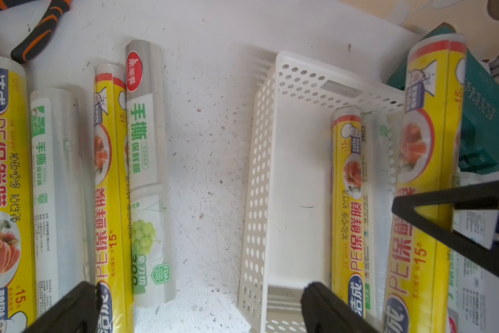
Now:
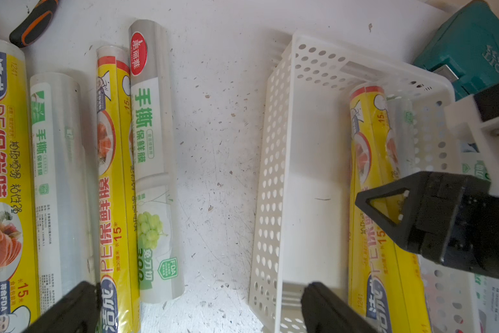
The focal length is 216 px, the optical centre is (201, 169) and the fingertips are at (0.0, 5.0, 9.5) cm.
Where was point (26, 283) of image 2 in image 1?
[23, 289]
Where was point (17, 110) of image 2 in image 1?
[17, 124]
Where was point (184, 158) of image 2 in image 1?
[176, 168]
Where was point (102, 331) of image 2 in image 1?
out of view
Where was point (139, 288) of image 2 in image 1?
[133, 292]
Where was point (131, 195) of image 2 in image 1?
[126, 204]
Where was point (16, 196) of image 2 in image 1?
[15, 206]
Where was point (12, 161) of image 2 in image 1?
[12, 172]
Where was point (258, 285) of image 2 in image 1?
[247, 289]
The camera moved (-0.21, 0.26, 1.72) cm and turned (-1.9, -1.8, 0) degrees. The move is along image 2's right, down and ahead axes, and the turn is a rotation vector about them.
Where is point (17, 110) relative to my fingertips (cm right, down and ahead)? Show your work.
Same point in image 1: (17, 124)
Lens distortion: small, but non-square pixels can throw off triangulation
Depth by eye ≈ 23.0 cm
Right of the camera ≈ -19.6 cm
Down from the camera ≈ -5.9 cm
From the fingertips = (right, down, depth) − fingertips = (-19.6, -5.9, 23.0) − (0.0, 5.0, 9.5) = (-19.6, -10.9, 13.5) cm
Is that point where the fingertips would close? no
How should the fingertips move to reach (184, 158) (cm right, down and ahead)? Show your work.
Same point in image 1: (176, 168)
Lens distortion: small
Corrected for the turn = (176, 168) rotated by (1.9, 1.8, 0) degrees = (183, 161)
Disparity in y = 161 − 158 = 3 px, too small to triangulate
Depth by eye ≈ 29.2 cm
Right of the camera = (x − centre x) × depth / focal length = (184 − 201) × 29.2 / 216 = -2.3 cm
Down from the camera = (y − centre y) × depth / focal length = (158 − 169) × 29.2 / 216 = -1.5 cm
From the fingertips = (right, down, depth) − fingertips = (-2.3, -1.5, 29.2) − (0.0, 5.0, 9.5) = (-2.3, -6.5, 19.7) cm
Is that point where the fingertips would close? no
